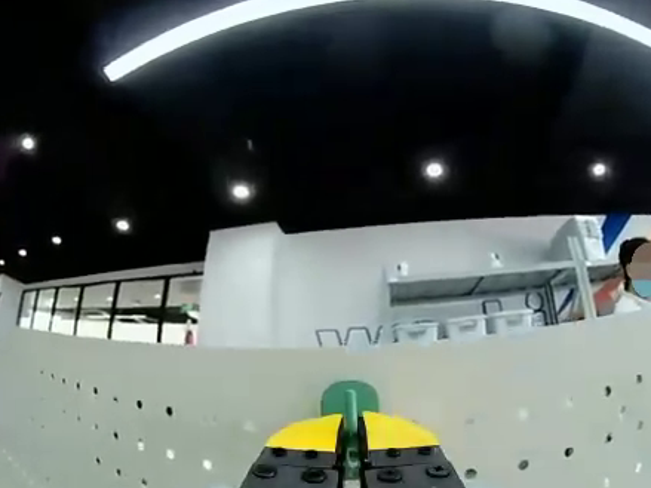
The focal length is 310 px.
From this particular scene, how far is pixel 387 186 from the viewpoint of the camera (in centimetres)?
281.8

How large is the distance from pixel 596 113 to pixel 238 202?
138.62 inches

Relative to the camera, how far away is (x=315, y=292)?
2.774 metres

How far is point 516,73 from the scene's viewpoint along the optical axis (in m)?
1.686

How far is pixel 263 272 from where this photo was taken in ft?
8.722

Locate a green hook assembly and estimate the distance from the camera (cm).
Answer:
(350, 404), 11.6 cm

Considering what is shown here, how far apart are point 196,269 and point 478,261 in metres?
3.162

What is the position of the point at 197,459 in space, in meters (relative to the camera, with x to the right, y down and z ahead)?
(-0.071, 0.111, 0.127)

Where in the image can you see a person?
[644,264]

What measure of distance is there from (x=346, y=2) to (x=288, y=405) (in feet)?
5.232

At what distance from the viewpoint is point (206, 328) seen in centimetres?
251.6

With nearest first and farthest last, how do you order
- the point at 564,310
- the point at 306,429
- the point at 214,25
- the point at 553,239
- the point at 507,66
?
the point at 306,429, the point at 214,25, the point at 507,66, the point at 564,310, the point at 553,239

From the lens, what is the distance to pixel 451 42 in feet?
5.307

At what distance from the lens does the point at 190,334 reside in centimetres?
242.7

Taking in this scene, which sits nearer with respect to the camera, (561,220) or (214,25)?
(214,25)

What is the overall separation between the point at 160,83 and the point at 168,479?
8.604 feet

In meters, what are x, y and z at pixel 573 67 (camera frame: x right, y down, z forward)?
(1.745, -1.360, 1.475)

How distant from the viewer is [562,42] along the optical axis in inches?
52.87

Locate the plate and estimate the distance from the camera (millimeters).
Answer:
[140,451], 134 millimeters

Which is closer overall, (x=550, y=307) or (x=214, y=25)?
(x=214, y=25)
